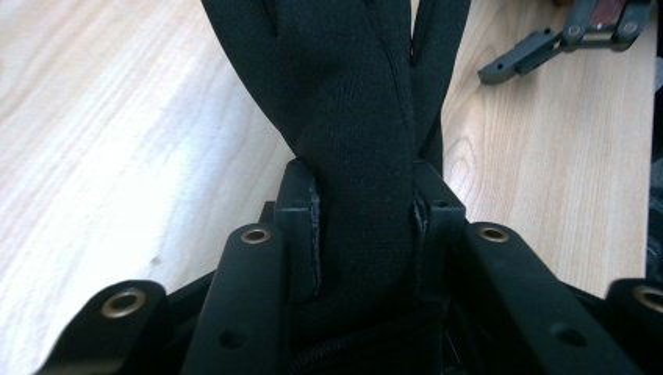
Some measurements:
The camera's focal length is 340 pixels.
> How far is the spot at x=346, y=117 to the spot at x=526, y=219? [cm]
Approximately 14.5 centimetres.
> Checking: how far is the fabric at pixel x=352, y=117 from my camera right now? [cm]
It's about 8.9 centimetres away.
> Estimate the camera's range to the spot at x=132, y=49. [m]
I'd say 0.183 metres.
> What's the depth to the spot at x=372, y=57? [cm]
I'd estimate 8.7 centimetres.
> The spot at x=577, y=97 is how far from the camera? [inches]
Roughly 8.8 inches.
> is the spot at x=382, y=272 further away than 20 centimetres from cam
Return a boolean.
False
